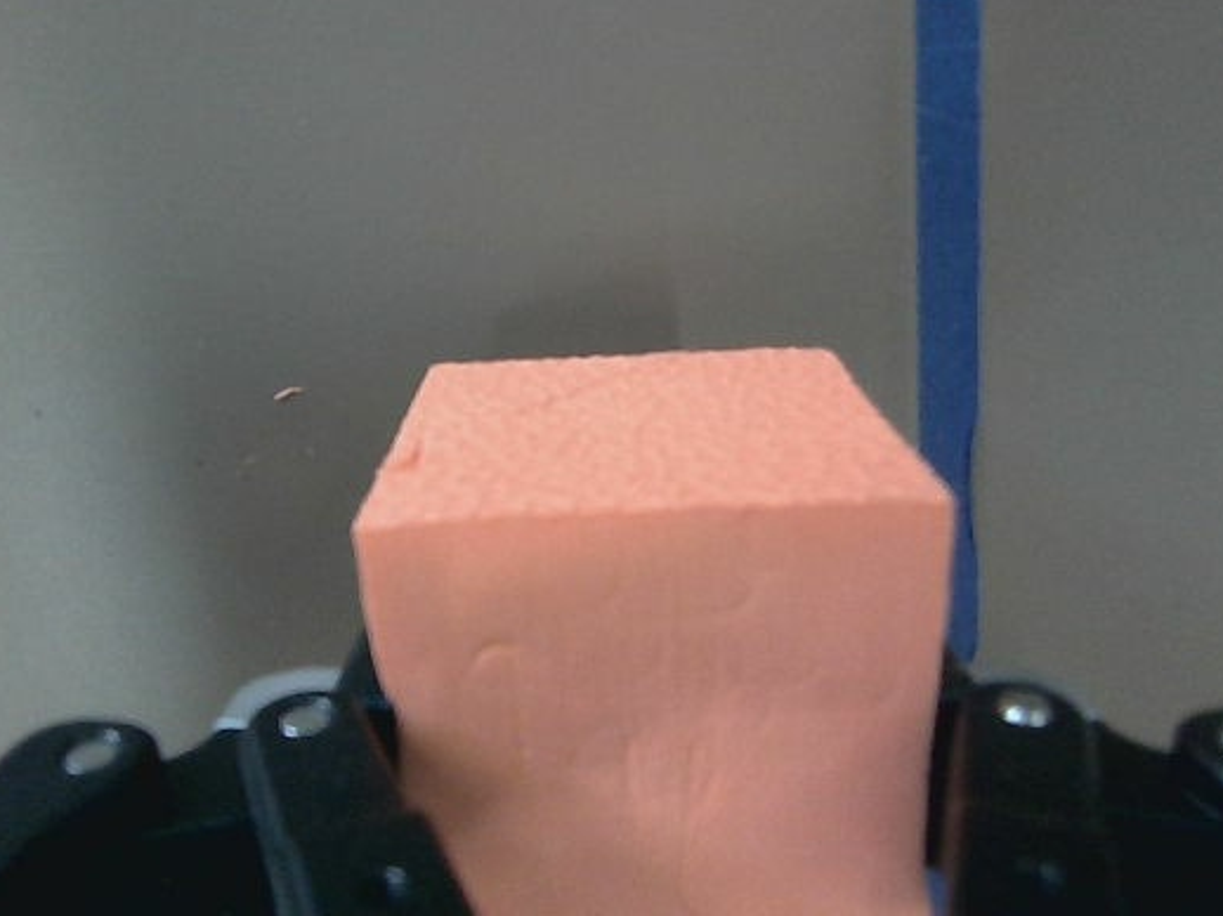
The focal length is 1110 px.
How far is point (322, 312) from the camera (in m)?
0.186
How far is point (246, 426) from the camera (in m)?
0.191
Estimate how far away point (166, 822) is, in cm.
10.1
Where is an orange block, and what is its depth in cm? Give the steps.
Pixel: (657, 572)
Edges: (369, 632), (943, 632)
Size in pixels = 943 - 369 = 574 px
Physical size ≈ 6.1 cm
Depth = focal length × physical size / size in pixels = 1110 × 6.1 / 574 = 11.8 cm
